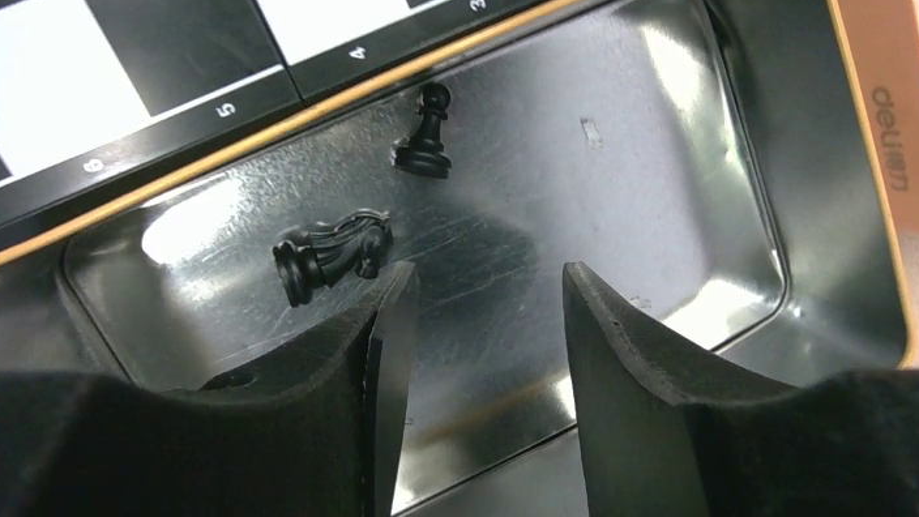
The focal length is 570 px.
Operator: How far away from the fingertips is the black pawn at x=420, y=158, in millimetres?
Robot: 35 millimetres
